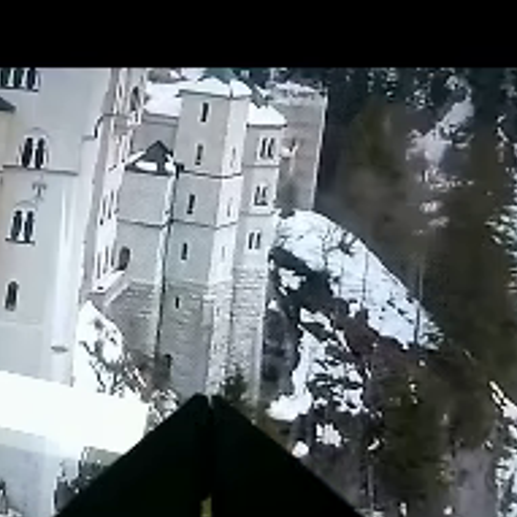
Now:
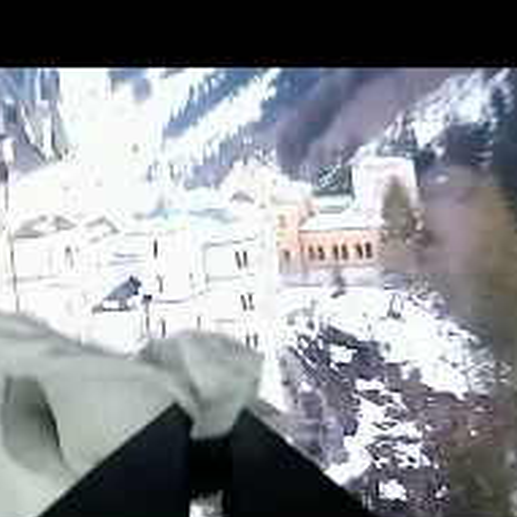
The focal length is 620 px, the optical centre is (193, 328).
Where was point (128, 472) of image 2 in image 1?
on the gripper
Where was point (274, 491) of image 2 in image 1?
on the gripper
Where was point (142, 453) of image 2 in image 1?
on the gripper
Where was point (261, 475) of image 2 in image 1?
on the gripper
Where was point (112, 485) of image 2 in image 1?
on the gripper
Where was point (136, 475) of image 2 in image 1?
on the gripper
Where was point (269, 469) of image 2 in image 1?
on the gripper
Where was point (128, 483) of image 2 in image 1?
on the gripper
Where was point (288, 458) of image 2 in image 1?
on the gripper
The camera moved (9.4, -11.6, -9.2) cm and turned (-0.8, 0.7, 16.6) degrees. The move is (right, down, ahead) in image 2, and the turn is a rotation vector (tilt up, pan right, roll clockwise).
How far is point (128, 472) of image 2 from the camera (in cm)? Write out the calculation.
Same point in image 1: it moves with the camera, so can't triangulate
Estimated depth ≈ 11.5 cm
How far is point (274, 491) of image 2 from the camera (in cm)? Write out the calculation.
Same point in image 1: it moves with the camera, so can't triangulate
Estimated depth ≈ 11.0 cm
